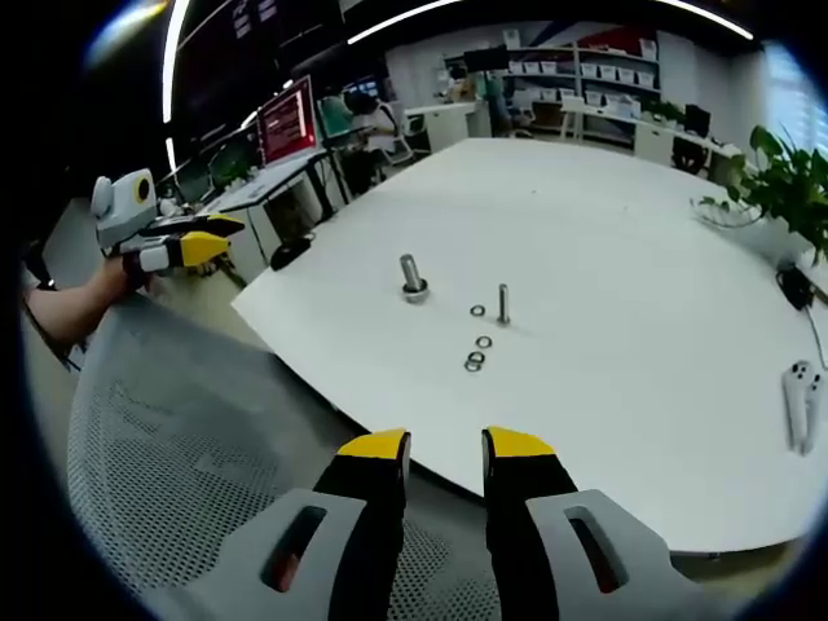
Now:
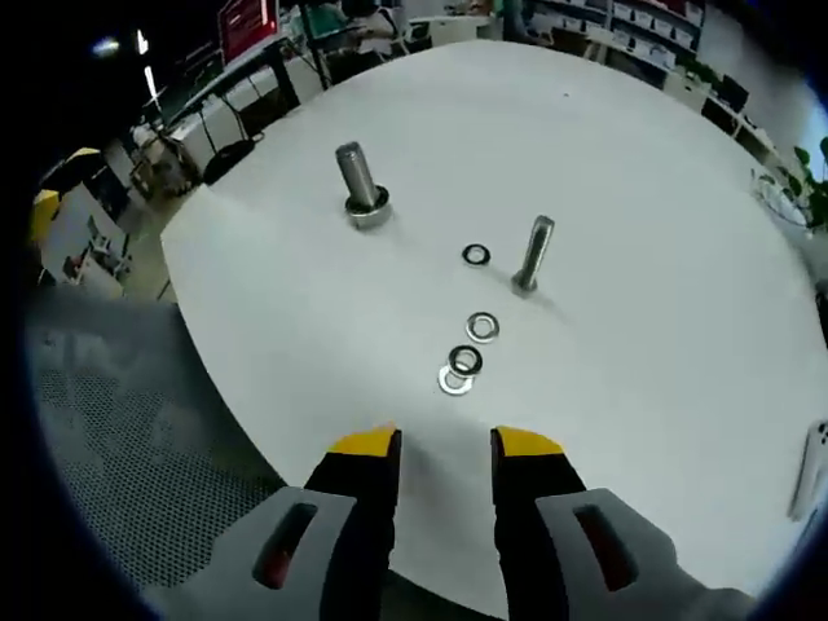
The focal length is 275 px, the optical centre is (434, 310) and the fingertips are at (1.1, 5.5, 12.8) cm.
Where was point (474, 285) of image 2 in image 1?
[476, 324]
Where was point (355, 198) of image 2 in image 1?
[409, 285]
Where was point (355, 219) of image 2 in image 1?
[408, 297]
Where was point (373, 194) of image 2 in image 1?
[419, 283]
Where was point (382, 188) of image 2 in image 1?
[423, 280]
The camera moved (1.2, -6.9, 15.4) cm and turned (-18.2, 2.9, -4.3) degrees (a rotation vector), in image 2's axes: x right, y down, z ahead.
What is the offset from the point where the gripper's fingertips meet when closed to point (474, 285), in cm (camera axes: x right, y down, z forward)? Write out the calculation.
In image 1: (476, 324)
Lens distortion: small
With the camera's turn undone = (476, 324) rotated by (18.2, -2.9, 4.3) degrees = (465, 238)
Parallax in y = 238 - 285 = -47 px
Pixels from centre = 238 - 310 = -72 px
Depth = (focal length * move down - pixels from centre * move ahead) / parallax = (275 * (-6.9) - (-72) * 15.4) / (-47) = (-1897.5 - (-1108.8)) / (-47) = -788.7 / (-47) = 16.8 cm
Right of the camera = (x - centre x) * depth / focal length = (474 - 434) * 16.8 / 275 = 2.4 cm
Down from the camera = (y - centre y) * depth / focal length = (285 - 310) * 16.8 / 275 = -1.5 cm
From the fingertips = (right, down, depth) - fingertips = (2.4, -1.5, 16.8) - (1.1, 5.5, 12.8) = (1.3, -7.0, 4.0) cm
Between the fingers? no
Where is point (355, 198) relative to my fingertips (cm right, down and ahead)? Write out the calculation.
In image 1: (409, 285)
Lens distortion: too large to triangulate
Depth by eye ≈ 18.2 cm
Right of the camera ≈ -5.8 cm
Down from the camera ≈ -8.2 cm
From the fingertips = (right, down, depth) - fingertips = (-5.8, -8.2, 18.2) - (1.1, 5.5, 12.8) = (-6.9, -13.7, 5.4) cm
Between the fingers? no
